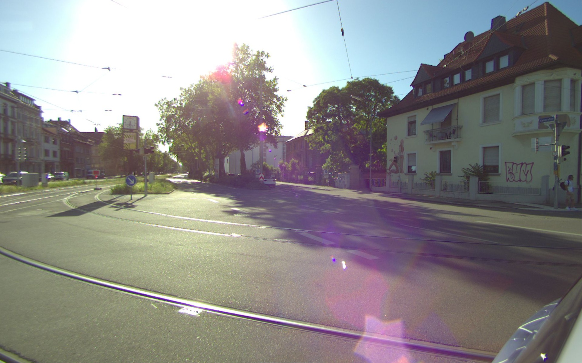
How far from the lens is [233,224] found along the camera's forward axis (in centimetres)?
848

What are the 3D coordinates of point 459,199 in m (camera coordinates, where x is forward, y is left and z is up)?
(18.08, -10.32, -1.25)

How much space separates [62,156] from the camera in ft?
256

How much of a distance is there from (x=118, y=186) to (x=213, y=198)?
789 cm

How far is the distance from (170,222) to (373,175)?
2797 cm

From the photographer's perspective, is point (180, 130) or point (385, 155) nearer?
point (385, 155)

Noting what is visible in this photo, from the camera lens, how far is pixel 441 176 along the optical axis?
2164cm

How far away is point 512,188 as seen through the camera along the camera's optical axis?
18.8 metres

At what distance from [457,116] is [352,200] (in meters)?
11.6

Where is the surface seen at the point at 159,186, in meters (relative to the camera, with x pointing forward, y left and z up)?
(22.10, 9.36, -0.63)

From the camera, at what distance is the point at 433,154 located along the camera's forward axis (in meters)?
24.9

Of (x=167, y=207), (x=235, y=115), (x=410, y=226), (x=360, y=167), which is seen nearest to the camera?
(x=410, y=226)

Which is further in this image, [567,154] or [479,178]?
[479,178]

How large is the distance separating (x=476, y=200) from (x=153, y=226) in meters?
17.5

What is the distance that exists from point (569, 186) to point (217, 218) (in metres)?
17.2

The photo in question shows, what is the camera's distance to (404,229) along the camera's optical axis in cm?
806

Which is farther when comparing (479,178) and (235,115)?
(235,115)

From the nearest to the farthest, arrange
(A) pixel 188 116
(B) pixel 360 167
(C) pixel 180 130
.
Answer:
(B) pixel 360 167 < (A) pixel 188 116 < (C) pixel 180 130

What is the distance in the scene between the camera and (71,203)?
14227 millimetres

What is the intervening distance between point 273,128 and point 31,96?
57.1 metres

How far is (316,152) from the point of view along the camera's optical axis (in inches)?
2342

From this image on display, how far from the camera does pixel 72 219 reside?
9037 millimetres

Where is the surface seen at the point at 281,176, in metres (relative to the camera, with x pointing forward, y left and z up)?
(59.13, 1.06, 0.23)
